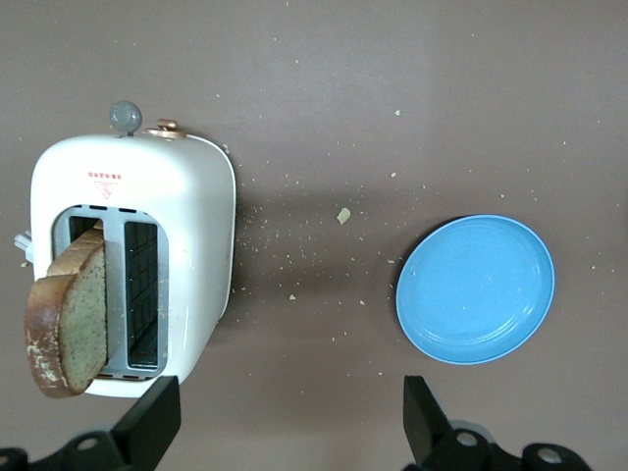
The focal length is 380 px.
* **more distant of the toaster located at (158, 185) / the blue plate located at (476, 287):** The blue plate
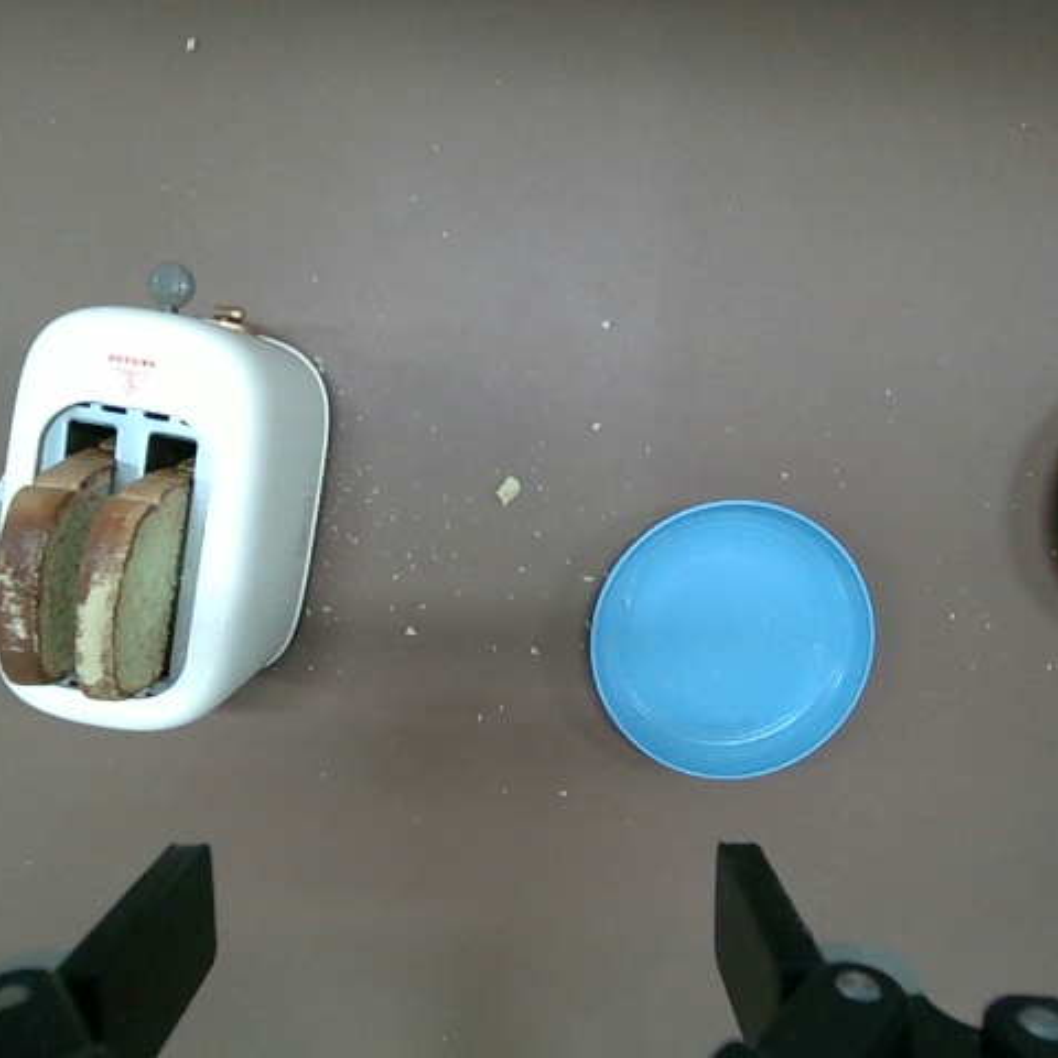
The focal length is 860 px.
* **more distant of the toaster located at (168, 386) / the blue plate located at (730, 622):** The blue plate
